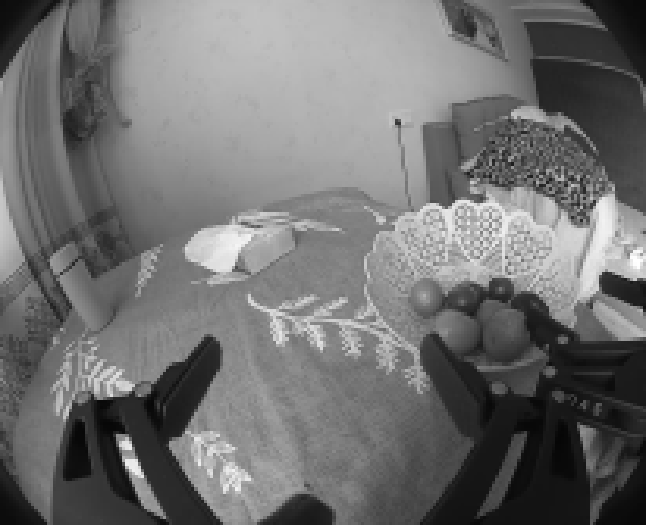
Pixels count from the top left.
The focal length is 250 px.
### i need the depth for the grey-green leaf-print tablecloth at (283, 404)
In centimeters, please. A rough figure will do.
18 cm from the camera.

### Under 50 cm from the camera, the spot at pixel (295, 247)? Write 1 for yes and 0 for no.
1

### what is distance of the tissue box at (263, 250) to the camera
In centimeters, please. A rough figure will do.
Roughly 36 cm from the viewpoint.

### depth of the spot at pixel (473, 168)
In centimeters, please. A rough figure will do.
Estimated at 115 cm.

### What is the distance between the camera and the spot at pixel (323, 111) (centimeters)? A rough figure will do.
It's 105 cm away.

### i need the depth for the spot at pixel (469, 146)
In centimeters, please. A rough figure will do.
Roughly 118 cm from the viewpoint.

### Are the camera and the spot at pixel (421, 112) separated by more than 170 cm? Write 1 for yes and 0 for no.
0

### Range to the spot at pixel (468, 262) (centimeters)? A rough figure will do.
The spot at pixel (468, 262) sits about 26 cm away.

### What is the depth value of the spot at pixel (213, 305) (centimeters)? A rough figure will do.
Estimated at 31 cm.

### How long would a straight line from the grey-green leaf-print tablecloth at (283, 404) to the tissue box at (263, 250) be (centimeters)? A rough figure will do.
Approximately 24 cm.

